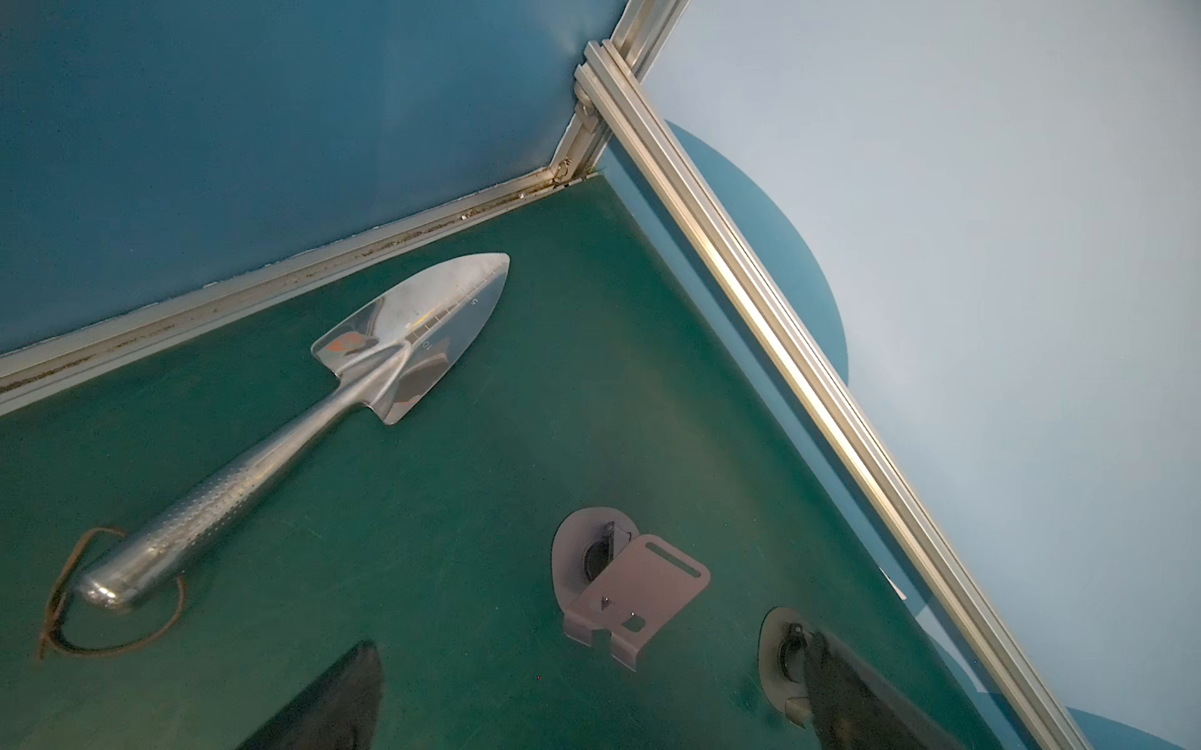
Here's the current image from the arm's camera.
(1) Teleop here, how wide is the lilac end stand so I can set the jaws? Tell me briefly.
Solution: Roughly 9.3 centimeters.
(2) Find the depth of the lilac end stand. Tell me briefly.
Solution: Somewhere near 25.7 centimeters.
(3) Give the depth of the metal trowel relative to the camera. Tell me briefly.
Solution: It's about 24.9 centimeters away.
